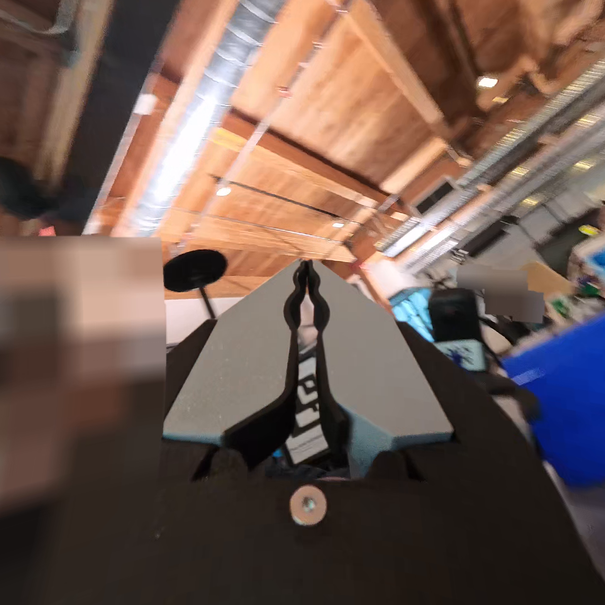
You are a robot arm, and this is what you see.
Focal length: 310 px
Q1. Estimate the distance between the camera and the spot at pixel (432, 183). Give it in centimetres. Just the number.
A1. 471

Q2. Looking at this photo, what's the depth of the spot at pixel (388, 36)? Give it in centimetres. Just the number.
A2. 241

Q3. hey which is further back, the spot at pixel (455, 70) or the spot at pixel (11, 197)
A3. spot at pixel (455, 70)

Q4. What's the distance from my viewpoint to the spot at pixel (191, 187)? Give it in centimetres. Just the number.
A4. 311

